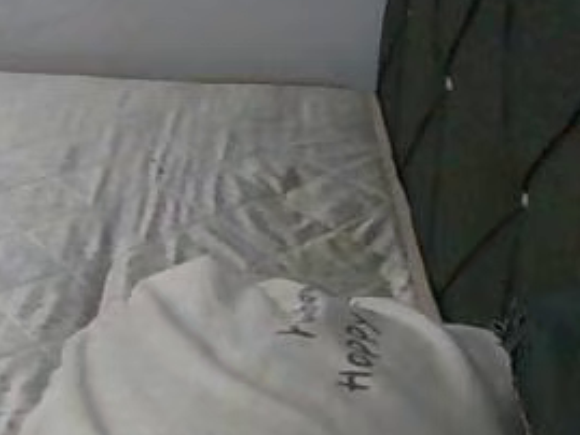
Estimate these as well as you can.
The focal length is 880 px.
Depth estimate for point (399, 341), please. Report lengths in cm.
Approx. 57.1 centimeters
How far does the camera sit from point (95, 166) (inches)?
Approx. 41.9 inches
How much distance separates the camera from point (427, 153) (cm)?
Approx. 96.4 centimeters
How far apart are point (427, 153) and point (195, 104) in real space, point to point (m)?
Approx. 0.410 meters
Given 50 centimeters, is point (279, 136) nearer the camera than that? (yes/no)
No
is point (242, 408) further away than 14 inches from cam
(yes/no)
Yes
